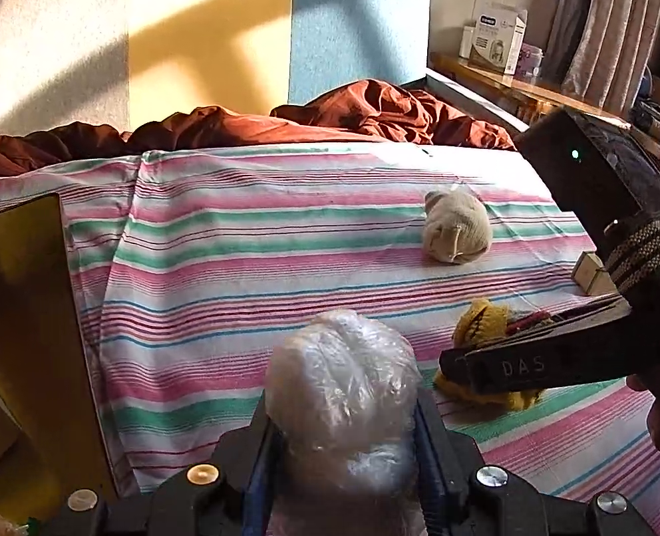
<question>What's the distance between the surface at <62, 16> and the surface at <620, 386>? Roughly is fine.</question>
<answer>115 cm.</answer>
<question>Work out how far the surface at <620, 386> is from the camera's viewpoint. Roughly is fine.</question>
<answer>23 cm.</answer>
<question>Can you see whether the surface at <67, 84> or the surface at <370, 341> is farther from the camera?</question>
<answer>The surface at <67, 84>.</answer>
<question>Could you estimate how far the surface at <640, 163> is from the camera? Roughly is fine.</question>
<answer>12 cm.</answer>
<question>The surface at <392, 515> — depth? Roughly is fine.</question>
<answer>8 cm.</answer>
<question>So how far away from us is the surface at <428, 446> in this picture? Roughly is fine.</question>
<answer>8 cm.</answer>
